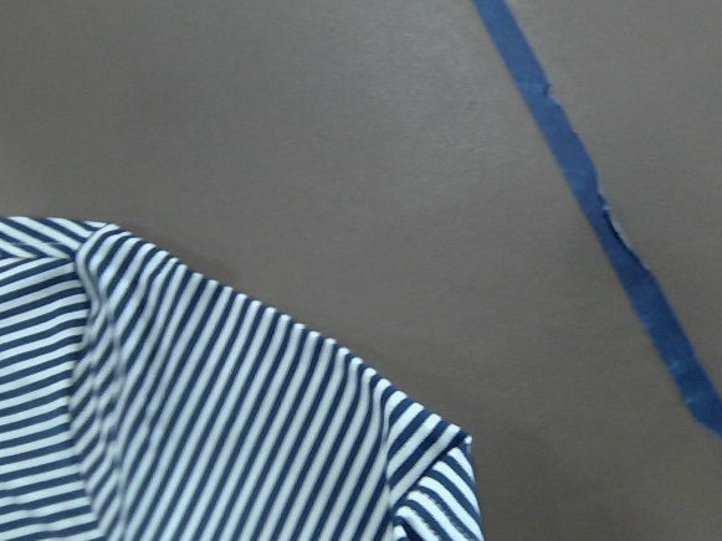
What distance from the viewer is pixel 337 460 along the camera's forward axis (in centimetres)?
18.5

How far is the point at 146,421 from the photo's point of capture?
200 millimetres

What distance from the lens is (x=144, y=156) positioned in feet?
0.734

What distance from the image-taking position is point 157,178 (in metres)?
0.222

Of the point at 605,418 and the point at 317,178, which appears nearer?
the point at 605,418

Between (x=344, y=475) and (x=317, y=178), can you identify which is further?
(x=317, y=178)

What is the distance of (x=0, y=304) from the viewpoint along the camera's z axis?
22.3 centimetres

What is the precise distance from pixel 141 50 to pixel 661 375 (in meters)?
0.224

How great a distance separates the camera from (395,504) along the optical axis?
0.555 feet

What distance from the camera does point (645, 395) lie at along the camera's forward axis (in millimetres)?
179

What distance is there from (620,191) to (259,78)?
0.135 meters

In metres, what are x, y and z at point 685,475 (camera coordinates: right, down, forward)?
(0.098, 0.062, 0.175)

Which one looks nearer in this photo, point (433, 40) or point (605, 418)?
point (605, 418)

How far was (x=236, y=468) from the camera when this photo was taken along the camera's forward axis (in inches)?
7.54

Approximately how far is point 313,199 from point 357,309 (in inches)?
1.71

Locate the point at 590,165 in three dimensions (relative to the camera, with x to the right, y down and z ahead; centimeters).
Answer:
(7.5, -3.4, 19.0)

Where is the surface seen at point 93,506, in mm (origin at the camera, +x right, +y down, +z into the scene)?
(-94, 83, 198)

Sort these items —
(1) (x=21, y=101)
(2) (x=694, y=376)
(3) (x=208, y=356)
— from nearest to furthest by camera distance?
1. (2) (x=694, y=376)
2. (3) (x=208, y=356)
3. (1) (x=21, y=101)

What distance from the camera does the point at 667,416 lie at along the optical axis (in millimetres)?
177

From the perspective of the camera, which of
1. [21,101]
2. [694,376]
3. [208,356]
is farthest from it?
[21,101]

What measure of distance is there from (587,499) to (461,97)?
138 millimetres

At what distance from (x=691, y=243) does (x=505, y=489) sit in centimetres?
9.7

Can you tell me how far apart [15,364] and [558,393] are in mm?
201
